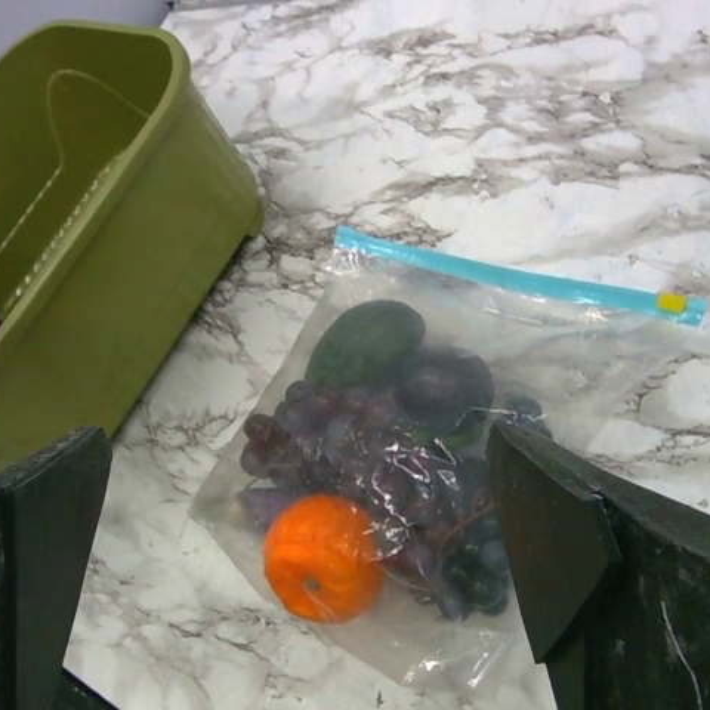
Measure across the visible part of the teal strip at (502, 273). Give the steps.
Actual span ≈ 28.1 cm
Opposite edges: (334, 239), (704, 314)
Apparent span = sqrt((704 - 334)^2 + (314 - 239)^2) = 378 px
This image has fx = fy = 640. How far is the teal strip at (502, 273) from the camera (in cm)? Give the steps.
Distance = focal length * actual span / apparent span = 640 * 28.1 / 378 = 47.6 cm
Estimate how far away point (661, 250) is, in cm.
42.8
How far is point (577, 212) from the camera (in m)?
0.466
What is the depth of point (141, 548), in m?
0.502
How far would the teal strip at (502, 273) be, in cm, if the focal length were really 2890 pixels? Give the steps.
Distance = focal length * actual span / apparent span = 2890 * 28.1 / 378 = 214.8 cm
